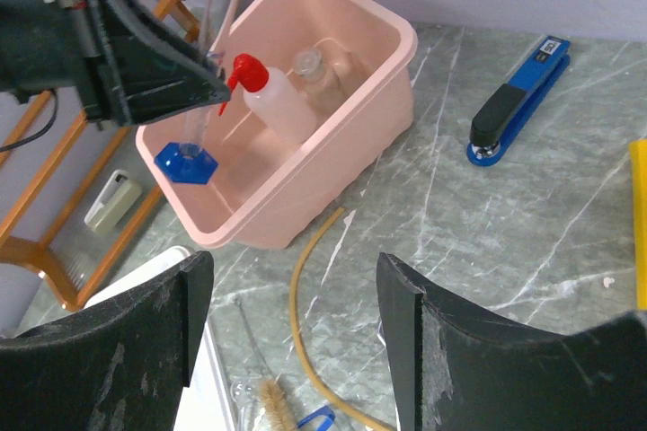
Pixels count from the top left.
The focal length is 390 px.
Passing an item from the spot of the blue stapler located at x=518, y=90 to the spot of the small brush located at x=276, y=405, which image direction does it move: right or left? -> Left
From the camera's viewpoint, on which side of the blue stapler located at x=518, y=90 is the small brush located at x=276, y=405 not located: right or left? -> Right
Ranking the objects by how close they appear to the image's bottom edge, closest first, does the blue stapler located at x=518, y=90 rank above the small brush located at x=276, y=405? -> No
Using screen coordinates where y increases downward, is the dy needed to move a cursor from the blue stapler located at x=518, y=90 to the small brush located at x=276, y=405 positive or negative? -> Positive
